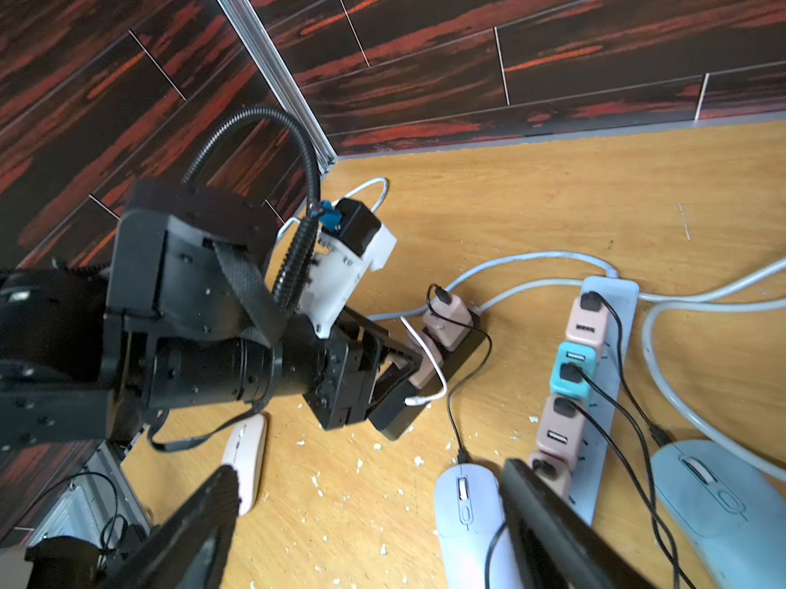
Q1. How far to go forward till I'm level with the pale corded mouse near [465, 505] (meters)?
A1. 0.107 m

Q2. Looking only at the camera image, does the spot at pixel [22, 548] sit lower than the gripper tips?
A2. Yes

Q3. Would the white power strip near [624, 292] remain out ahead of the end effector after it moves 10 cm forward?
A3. Yes

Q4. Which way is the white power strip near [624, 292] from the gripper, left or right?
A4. Right

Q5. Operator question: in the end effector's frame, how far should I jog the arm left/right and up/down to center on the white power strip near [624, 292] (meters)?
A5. 0.238 m to the right, then 0.050 m down

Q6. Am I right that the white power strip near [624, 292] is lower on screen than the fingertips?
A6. No

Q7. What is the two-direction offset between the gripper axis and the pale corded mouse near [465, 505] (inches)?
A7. 3.1 in to the right, then 7.0 in down

